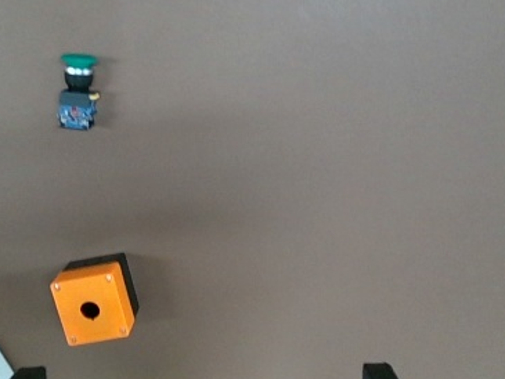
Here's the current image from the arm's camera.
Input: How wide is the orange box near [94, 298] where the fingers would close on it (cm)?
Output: Roughly 8.9 centimetres.
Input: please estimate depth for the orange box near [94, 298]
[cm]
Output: Roughly 58.9 centimetres.
